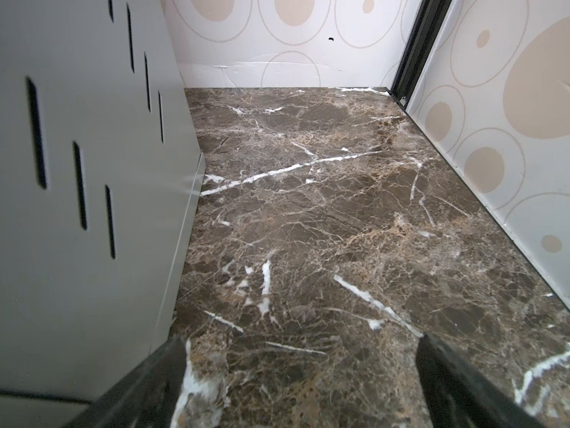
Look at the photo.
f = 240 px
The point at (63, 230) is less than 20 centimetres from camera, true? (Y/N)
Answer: Y
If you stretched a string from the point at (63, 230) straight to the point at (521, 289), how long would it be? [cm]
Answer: 29.0
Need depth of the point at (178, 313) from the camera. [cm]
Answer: 17.0
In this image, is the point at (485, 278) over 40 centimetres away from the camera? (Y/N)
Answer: N
